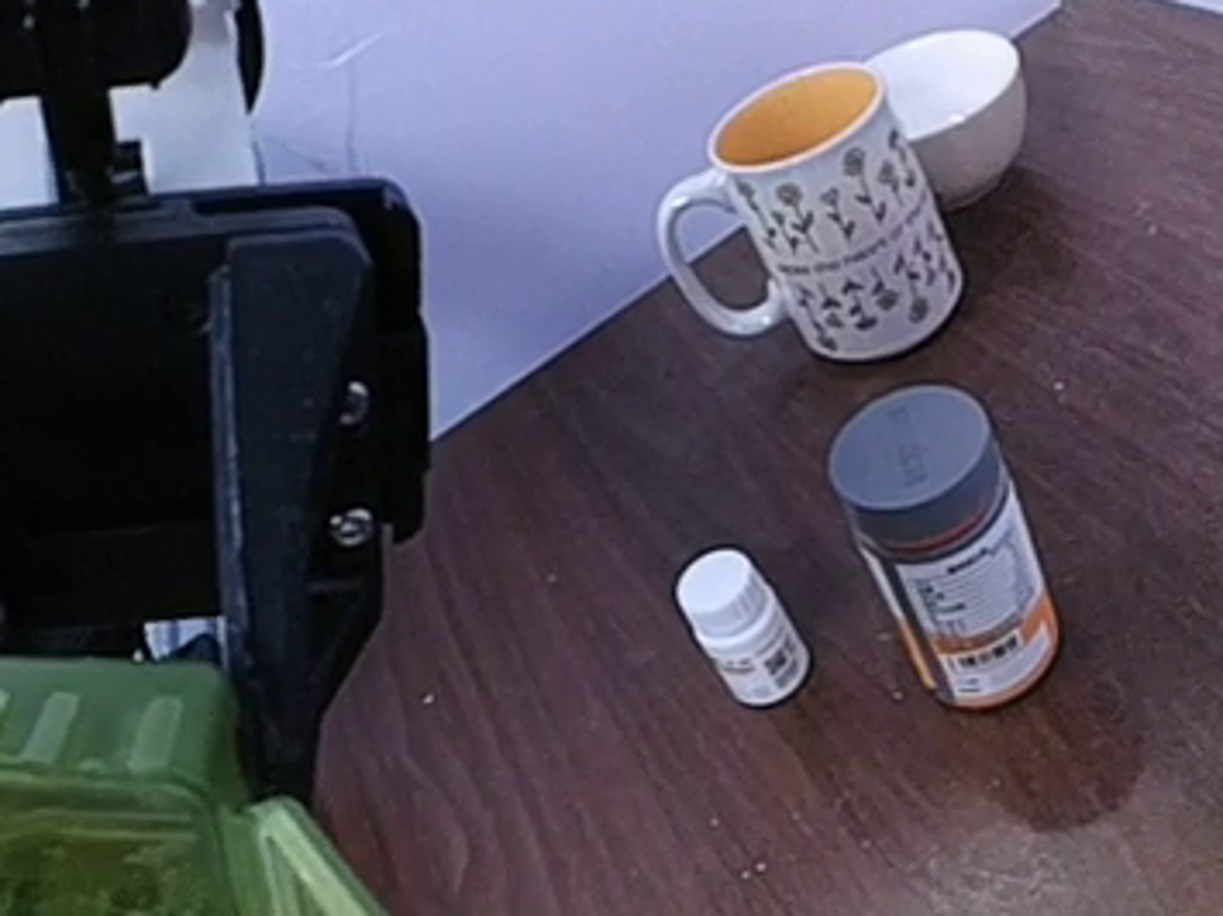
Q: Suppose you stand behind the camera facing the same way. Which shoulder, right or left, is the grey-capped labelled bottle at [949, 542] farther from?
A: left
Q: In a mirrored copy of this image, which would be further right, the small white bottle at [742, 625] or the grey-capped labelled bottle at [949, 542]?
A: the small white bottle
Q: Sweeping a ruler's edge bottom-to-top across the picture, which object does it meet first, the patterned mug at [818, 211] or the small white bottle at [742, 625]?
A: the small white bottle
Q: In the picture, is moving to the patterned mug at [818, 211] from the centre a move away from or towards the right edge?
A: towards
Q: Suppose a sound pulse were emitted from the camera. Which would it hit later, the patterned mug at [818, 211] or the grey-capped labelled bottle at [949, 542]?
A: the patterned mug
Q: Suppose the left side of the image were blacked out. Would the patterned mug at [818, 211] be hidden?
A: no
